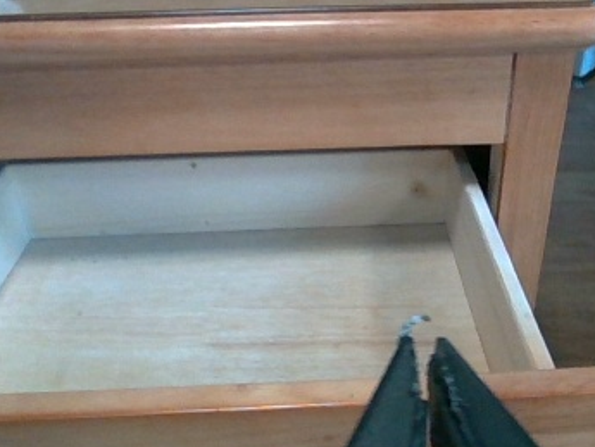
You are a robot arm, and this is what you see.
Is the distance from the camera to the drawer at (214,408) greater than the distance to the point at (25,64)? No
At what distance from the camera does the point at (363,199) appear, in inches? Its depth is about 21.0 in.
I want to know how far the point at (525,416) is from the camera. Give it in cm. The depth is 26.5 cm.
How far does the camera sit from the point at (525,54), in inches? That's 15.6 in.
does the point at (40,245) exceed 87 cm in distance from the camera No
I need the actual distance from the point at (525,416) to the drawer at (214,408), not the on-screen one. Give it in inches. Approximately 4.7 in.
